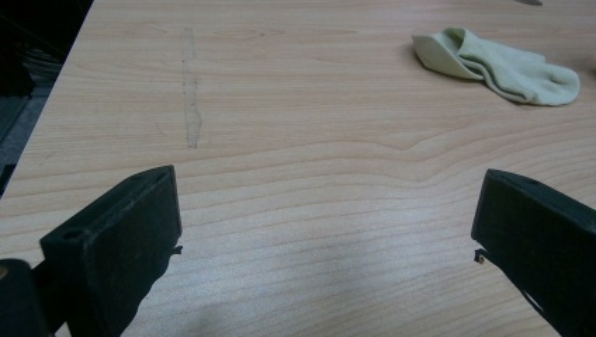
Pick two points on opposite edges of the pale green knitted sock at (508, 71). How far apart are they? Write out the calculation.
Real span ≈ 13.8 cm
Opposite edges: (413, 38), (575, 95)
Apparent span = √((575 − 413)² + (95 − 38)²) = 172 px
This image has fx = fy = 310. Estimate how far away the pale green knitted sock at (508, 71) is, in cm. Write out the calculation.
Distance = focal length × real span ÷ apparent span = 310 × 13.8 ÷ 172 = 24.9 cm
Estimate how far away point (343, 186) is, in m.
0.159
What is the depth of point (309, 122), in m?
0.192
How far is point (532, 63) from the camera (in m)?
0.261
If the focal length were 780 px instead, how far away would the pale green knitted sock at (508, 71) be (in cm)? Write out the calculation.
Distance = focal length × real span ÷ apparent span = 780 × 13.8 ÷ 172 = 62.6 cm
